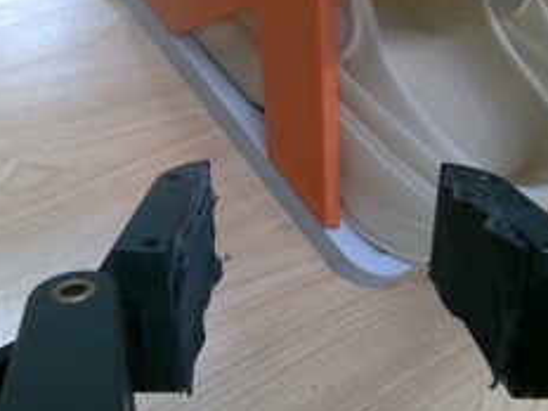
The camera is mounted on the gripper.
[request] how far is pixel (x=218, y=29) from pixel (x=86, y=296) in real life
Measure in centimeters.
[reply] About 16.2 centimeters
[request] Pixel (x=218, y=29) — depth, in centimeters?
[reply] About 20.9 centimeters
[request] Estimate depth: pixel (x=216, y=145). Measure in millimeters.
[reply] About 215 millimeters
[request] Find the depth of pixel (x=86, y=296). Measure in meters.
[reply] About 0.071 meters
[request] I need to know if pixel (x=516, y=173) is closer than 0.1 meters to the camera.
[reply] No
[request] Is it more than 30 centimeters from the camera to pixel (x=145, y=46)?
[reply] No
